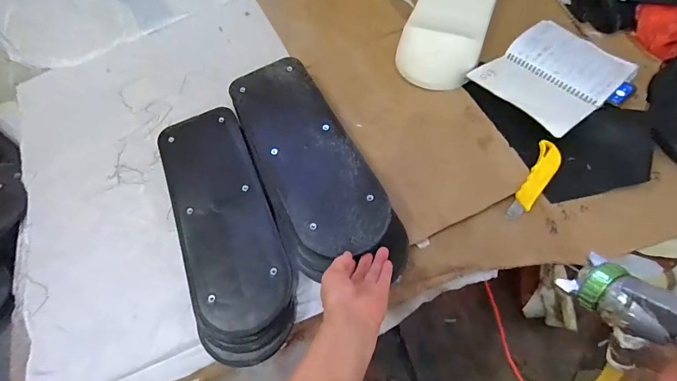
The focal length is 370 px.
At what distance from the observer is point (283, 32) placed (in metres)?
0.845

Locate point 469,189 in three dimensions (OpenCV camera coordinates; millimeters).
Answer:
(222, -1, 621)

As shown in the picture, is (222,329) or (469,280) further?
(469,280)

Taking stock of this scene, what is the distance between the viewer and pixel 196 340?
0.558m

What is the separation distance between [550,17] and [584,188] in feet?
1.334

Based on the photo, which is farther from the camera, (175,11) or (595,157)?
(175,11)

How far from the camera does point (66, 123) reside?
2.475 feet

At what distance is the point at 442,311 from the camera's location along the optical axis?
1.178 meters

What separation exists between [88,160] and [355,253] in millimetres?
564

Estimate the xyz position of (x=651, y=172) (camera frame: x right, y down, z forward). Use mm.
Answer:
(517, -29, 605)

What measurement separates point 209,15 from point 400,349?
1.080m

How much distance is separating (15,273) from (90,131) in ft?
0.960

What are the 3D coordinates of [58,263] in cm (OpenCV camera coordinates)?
(-48.9, 12.7, 64.0)

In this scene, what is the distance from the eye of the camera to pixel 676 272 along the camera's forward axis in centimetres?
105.0

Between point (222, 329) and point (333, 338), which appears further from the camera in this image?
point (222, 329)

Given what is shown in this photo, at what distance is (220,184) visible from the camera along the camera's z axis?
643mm

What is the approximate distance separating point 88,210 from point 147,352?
289mm

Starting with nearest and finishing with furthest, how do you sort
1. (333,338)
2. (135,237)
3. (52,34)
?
(333,338), (135,237), (52,34)

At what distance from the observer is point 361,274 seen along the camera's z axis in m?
0.524

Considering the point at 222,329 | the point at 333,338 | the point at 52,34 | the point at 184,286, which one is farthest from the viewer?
the point at 52,34

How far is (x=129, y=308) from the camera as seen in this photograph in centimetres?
59.5

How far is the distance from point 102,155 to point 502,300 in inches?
45.29

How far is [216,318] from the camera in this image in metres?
0.539
